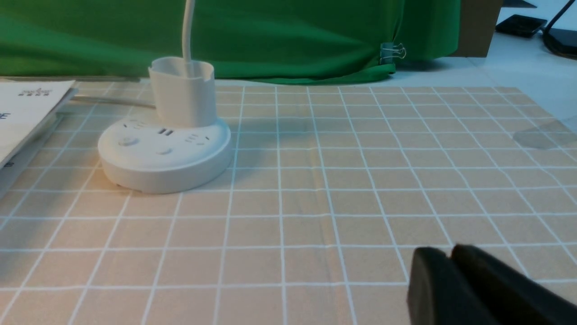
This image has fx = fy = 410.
Question: Depth estimate for the light coffee tablecloth at (342, 199), please. In centimeters, please.
Answer: The photo places the light coffee tablecloth at (342, 199) at a depth of 39.1 cm.

Question: Is the table lamp at (164, 151) more distant from the camera than 20 cm? True or false?
Answer: true

Question: How far away from the viewer does point (125, 67) sit in centimeters?
Answer: The estimated depth of point (125, 67) from the camera is 58.2 cm.

Question: Quick sanity check: point (300, 44) more than 40 cm out from the camera? True or false?
Answer: true

Question: Let me know the depth of point (47, 258). In centimeters, please.
Answer: The camera is separated from point (47, 258) by 32.1 cm.

